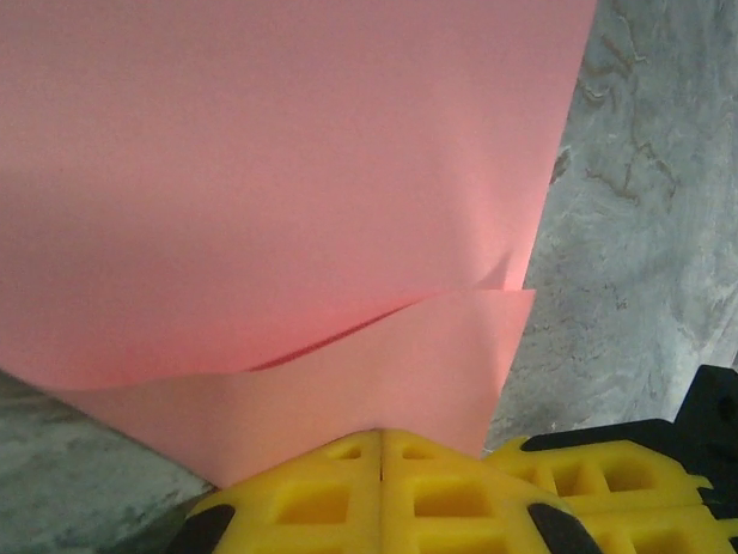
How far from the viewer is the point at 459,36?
0.256ft

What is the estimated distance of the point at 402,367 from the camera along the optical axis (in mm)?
90

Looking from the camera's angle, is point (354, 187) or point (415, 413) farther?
point (415, 413)

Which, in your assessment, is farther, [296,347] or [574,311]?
[574,311]

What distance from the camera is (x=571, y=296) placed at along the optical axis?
140 mm

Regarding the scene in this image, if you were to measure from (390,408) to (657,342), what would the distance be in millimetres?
197

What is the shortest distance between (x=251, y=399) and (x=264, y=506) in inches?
0.58

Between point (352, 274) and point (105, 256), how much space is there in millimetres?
36

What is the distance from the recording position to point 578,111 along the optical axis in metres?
0.113

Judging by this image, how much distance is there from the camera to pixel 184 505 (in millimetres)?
67

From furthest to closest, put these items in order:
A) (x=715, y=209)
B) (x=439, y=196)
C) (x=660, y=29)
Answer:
(x=715, y=209) → (x=660, y=29) → (x=439, y=196)

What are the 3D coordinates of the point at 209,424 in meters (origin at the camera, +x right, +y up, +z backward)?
(-0.022, -0.020, -0.064)

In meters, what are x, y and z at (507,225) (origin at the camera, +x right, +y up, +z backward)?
(0.031, 0.011, -0.104)

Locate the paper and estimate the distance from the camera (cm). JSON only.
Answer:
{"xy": [282, 171], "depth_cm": 6.3}

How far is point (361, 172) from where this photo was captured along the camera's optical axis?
72mm

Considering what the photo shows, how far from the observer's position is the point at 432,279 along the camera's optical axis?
3.55 inches

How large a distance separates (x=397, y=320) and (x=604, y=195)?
0.286ft

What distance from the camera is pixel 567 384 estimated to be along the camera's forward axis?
15.9 centimetres
